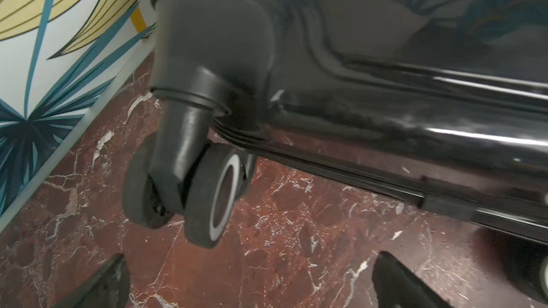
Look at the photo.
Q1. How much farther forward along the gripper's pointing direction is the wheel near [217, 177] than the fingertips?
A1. 2.3 centimetres.

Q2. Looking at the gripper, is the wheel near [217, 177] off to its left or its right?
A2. Left.

